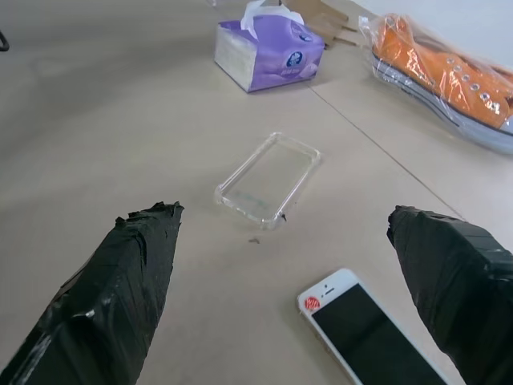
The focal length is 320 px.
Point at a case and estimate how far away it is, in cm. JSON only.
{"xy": [269, 177], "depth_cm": 31.1}
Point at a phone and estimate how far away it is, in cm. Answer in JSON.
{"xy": [369, 328], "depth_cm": 22.0}
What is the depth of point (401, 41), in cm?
44.3
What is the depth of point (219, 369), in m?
0.194
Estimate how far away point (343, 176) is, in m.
0.329
